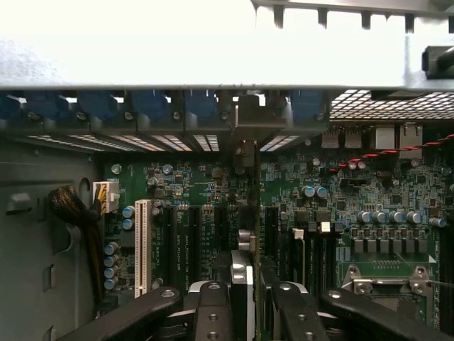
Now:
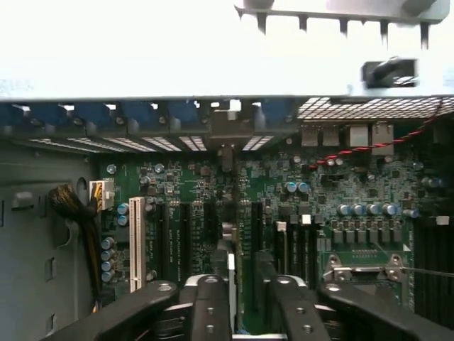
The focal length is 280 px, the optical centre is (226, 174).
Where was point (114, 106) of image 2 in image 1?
[122, 99]
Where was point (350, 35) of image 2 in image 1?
[373, 30]
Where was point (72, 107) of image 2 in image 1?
[75, 99]
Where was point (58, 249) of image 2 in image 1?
[58, 256]
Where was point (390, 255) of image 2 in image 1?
[414, 267]
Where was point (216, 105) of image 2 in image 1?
[238, 100]
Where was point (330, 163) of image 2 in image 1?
[351, 166]
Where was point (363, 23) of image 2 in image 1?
[387, 17]
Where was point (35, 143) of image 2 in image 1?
[34, 139]
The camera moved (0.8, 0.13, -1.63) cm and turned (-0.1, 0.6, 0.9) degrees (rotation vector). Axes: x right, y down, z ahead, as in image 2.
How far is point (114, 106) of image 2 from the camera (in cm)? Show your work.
In image 1: (122, 99)
Lens distortion: small
Corrected for the turn = (122, 99) rotated by (0.1, -0.6, -0.9) degrees = (117, 100)
Parallax in y = 100 - 106 = -6 px, too small to triangulate
Depth by eye: about 13.1 cm
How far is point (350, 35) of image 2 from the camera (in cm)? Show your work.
In image 1: (373, 30)
Lens distortion: small
Corrected for the turn = (373, 30) rotated by (0.1, -0.6, -0.9) degrees = (367, 28)
Parallax in x = 367 - 350 = 17 px
Pixels from centre = 367 - 226 = 141 px
Depth = (focal length * move right - pixels from centre * move ahead) / parallax = (280 * 0.8 - 141 * (-1.63)) / 17 = (224 - (-229.83)) / 17 = 453.83 / 17 = 26.7 cm
